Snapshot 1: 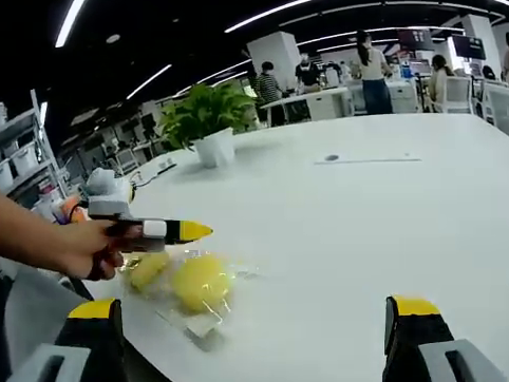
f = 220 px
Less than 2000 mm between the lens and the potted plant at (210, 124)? Yep
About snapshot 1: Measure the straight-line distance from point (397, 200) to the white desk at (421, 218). 68 mm
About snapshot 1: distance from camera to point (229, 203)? 520 mm
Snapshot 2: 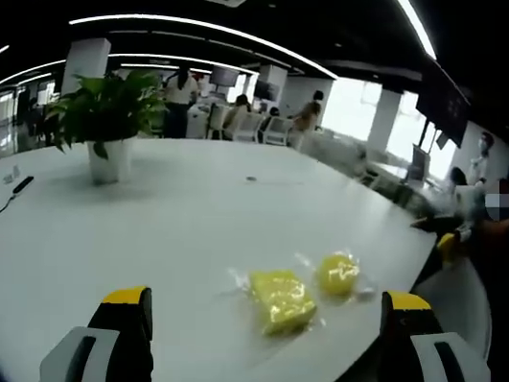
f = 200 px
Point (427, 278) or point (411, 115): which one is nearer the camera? Point (427, 278)
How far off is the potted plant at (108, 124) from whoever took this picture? 388 mm
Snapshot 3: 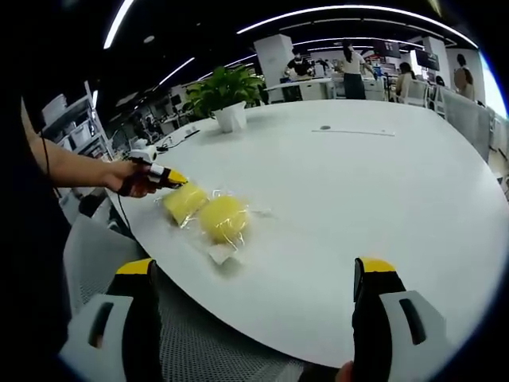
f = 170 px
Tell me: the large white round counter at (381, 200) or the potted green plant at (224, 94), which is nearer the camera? The large white round counter
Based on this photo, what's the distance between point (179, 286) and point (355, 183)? 354 mm
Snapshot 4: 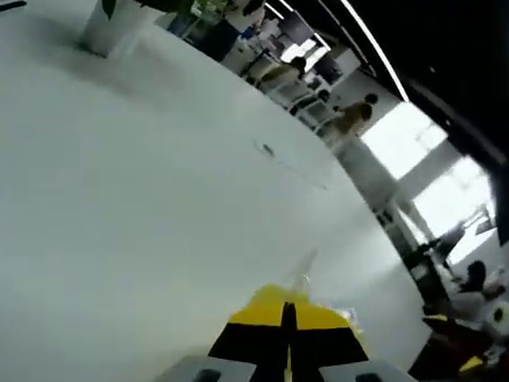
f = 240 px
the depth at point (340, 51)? 5118 mm
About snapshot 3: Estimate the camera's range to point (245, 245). 244 mm
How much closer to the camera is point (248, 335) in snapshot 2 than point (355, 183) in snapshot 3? 63 mm
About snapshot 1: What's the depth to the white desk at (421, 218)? 267 mm
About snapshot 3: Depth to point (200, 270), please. 226 mm
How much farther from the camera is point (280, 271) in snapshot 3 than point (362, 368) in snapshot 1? 65 mm
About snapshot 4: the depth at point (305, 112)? 3148 mm
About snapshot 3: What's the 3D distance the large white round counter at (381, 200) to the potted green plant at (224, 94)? 696 mm
